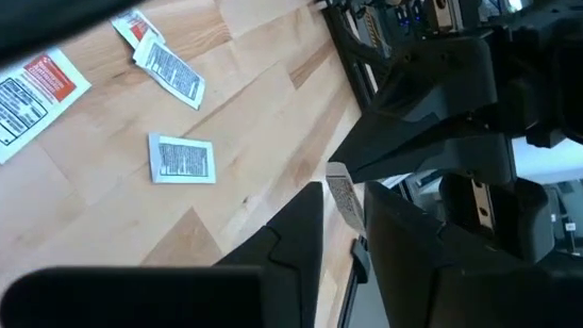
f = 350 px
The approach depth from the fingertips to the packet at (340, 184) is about 0.035 m.
